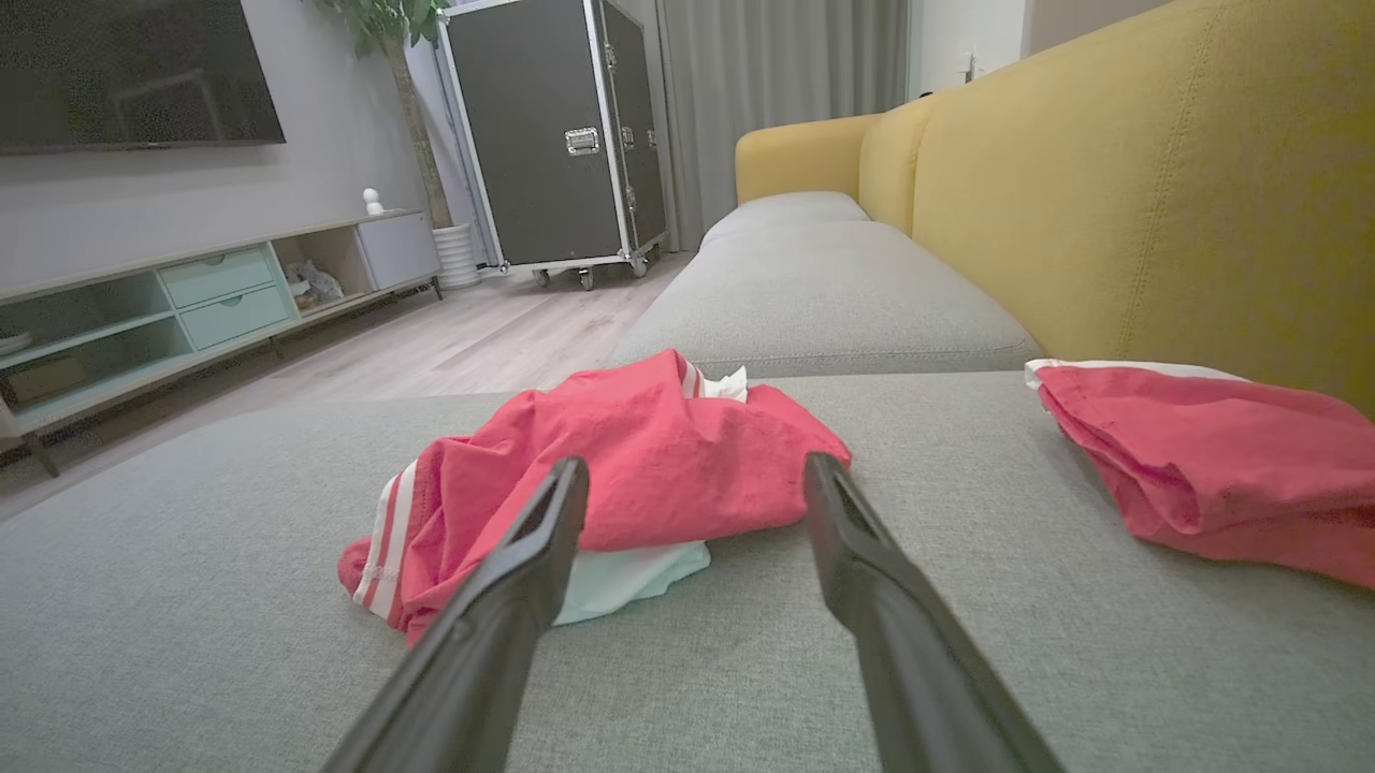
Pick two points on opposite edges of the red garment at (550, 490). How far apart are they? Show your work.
Physical size ≈ 25.3 cm
Opposite edges: (341, 558), (803, 410)
Size in the image = √((803 − 341)² + (558 − 410)²) = 485 px
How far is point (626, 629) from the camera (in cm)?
22.6
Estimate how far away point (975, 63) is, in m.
1.829
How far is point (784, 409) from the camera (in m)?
0.315
